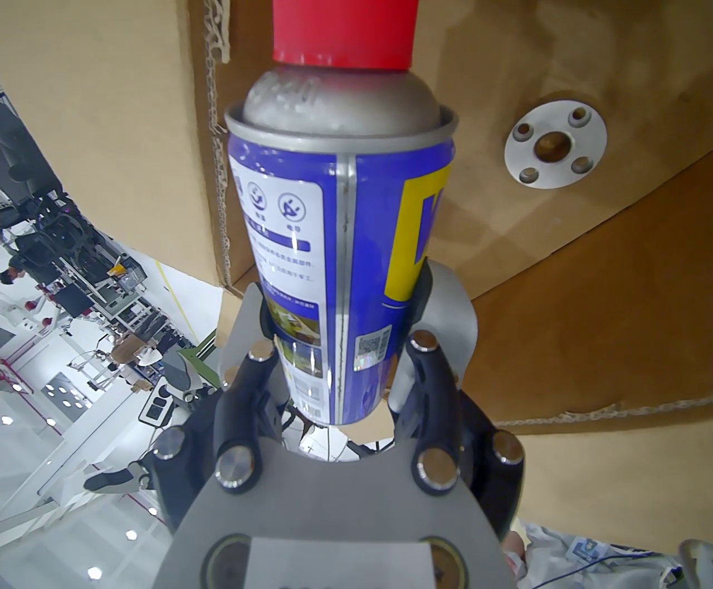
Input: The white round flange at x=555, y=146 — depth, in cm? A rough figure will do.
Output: 16 cm
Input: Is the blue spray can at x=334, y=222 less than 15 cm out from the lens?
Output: Yes
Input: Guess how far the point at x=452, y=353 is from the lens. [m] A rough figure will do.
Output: 0.09 m
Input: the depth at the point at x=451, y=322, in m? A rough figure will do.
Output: 0.09 m
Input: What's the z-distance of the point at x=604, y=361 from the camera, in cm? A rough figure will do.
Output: 13 cm
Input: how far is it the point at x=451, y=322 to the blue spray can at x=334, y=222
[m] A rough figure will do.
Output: 0.05 m
